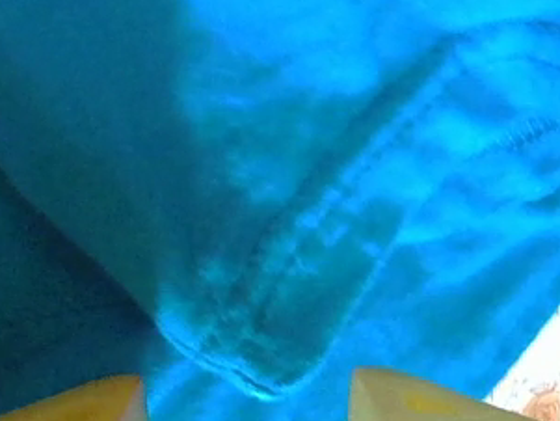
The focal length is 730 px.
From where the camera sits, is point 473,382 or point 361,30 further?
point 473,382

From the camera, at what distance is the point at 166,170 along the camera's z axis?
0.313 ft

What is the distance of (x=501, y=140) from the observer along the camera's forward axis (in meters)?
0.132

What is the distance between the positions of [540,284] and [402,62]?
0.074 meters

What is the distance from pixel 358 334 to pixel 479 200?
3.4 centimetres

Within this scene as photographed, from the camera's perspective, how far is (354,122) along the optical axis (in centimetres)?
11.3

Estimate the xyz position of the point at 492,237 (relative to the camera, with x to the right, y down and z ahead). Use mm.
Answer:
(42, 5, 148)

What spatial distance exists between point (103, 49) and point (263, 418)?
0.065 metres

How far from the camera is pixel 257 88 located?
0.102 meters

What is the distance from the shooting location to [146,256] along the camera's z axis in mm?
96

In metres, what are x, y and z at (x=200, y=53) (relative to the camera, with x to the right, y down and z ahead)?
(-0.011, -0.021, 0.095)

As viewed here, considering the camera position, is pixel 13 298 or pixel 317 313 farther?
pixel 317 313

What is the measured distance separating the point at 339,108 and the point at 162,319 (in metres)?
0.041

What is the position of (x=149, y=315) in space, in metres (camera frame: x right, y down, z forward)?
(-0.018, 0.014, 0.100)

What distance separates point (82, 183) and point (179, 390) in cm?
3.6

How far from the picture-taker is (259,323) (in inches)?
4.17

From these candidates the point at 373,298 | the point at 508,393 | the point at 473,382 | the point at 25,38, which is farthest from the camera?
the point at 508,393

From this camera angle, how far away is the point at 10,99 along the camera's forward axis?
8.3cm

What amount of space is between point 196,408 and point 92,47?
0.056 m

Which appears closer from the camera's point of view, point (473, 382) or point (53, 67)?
point (53, 67)

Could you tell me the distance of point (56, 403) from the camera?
0.082 m

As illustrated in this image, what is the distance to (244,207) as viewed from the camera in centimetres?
10.3

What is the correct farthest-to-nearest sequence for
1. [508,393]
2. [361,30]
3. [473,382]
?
1. [508,393]
2. [473,382]
3. [361,30]
